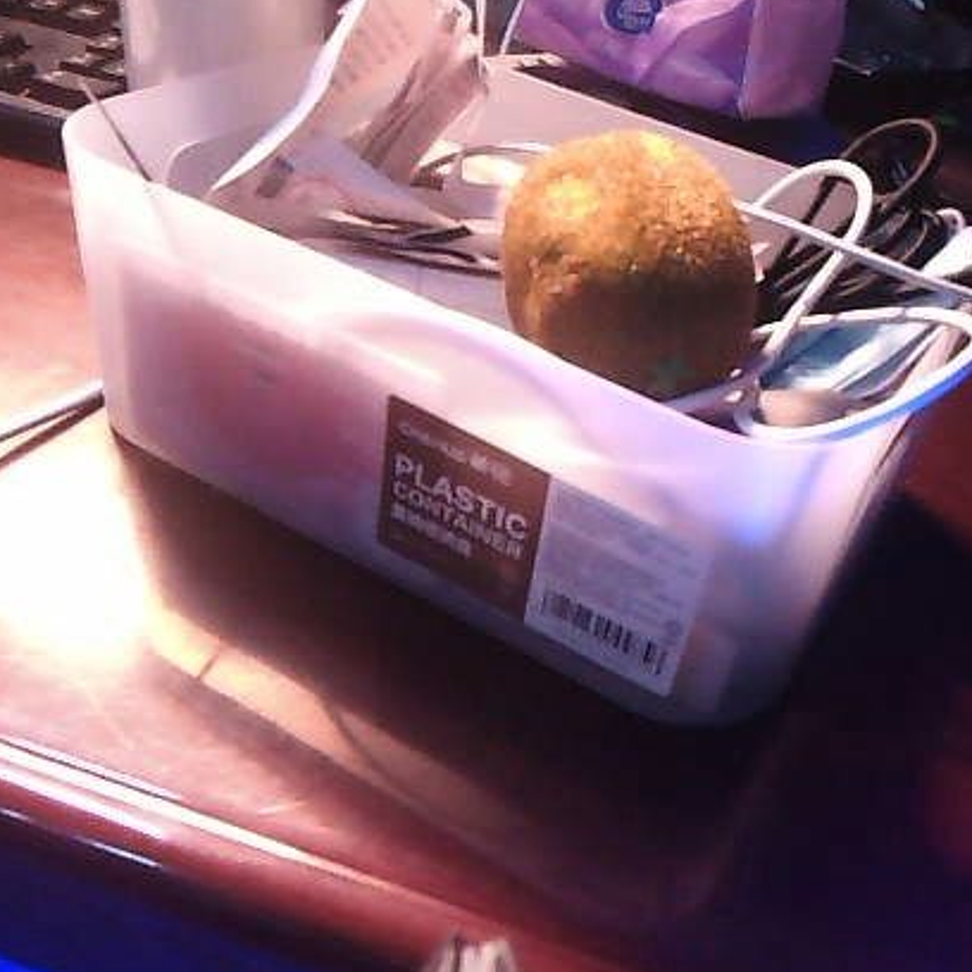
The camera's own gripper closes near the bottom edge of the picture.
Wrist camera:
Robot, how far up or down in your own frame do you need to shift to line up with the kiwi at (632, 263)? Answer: Up: 1.5 cm.
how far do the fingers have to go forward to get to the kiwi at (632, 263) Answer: Approx. 16.9 cm.
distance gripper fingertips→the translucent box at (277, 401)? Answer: Approx. 20.0 cm.
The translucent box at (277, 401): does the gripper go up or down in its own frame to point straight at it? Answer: Down.
